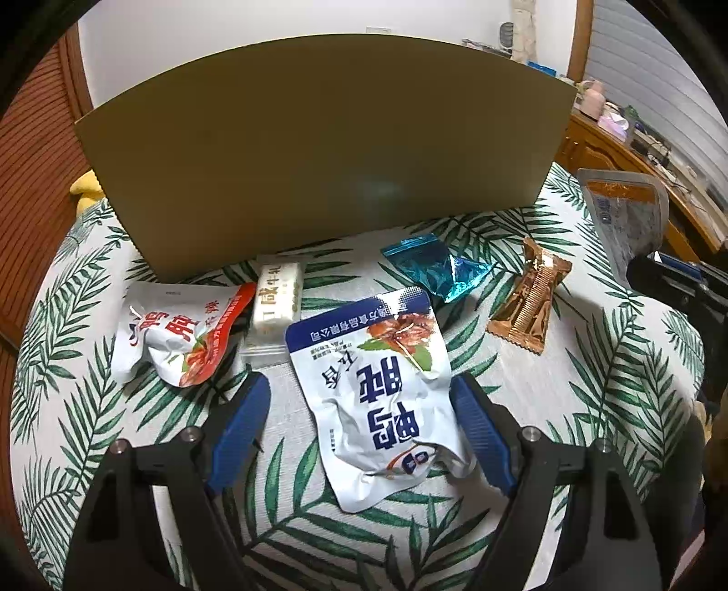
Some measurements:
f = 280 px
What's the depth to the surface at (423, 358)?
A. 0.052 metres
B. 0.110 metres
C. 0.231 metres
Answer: B
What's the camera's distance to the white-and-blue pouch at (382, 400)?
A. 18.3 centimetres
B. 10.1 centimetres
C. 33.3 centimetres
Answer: B
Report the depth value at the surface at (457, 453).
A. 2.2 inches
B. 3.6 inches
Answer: B
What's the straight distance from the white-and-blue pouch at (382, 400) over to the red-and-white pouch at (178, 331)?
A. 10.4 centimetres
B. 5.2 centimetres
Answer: A
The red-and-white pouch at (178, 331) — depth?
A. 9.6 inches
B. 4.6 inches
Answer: B
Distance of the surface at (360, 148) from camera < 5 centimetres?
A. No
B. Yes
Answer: A
